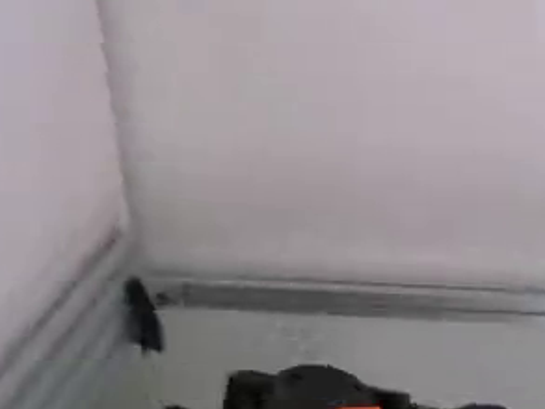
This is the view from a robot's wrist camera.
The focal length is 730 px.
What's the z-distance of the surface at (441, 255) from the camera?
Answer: About 95.5 cm.
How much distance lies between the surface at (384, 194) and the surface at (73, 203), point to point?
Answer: Estimated: 37.5 cm.
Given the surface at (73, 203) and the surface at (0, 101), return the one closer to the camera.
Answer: That would be the surface at (0, 101).
